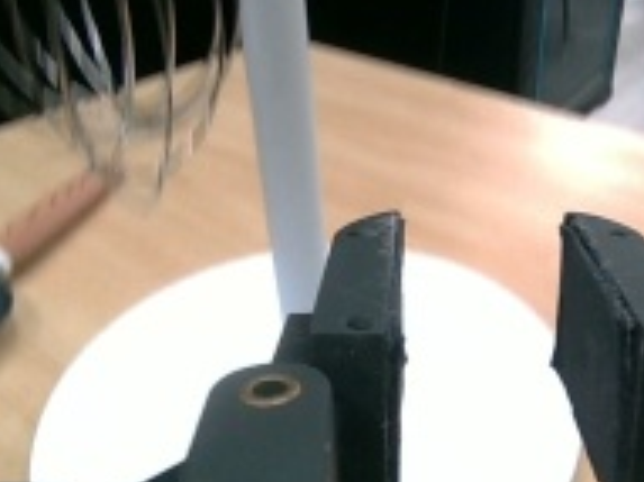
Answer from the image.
1. Looking at this photo, what's the depth of the spot at pixel (561, 65), in millimeters? Spell it out.
one thousand eight hundred thirty-three millimetres
2. In terms of distance from the camera, does the spot at pixel (497, 72) exceed the spot at pixel (466, 318)? Return a boolean.
true
3. How far off is the spot at pixel (109, 143) from whoever took this picture, in millimeters? Spell it out.
five hundred thirty-seven millimetres
4. Along the optical axis, what's the offset from the spot at pixel (8, 308) to the spot at pixel (399, 28), in millimeters? Spell it out.
one thousand one hundred nine millimetres
5. Tell me how far into the scene the spot at pixel (153, 99) sits, measured from the camera. In millimeters, please. Spell it out.
six hundred six millimetres
6. Give the 3D distance separating the spot at pixel (497, 72) and the spot at pixel (561, 65). In millimeters, please. Spell it out.
three hundred eighty-two millimetres
